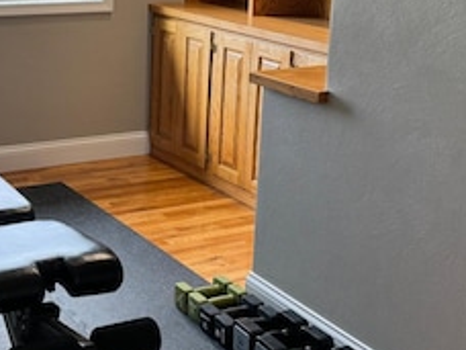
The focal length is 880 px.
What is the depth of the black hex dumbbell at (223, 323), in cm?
282.8
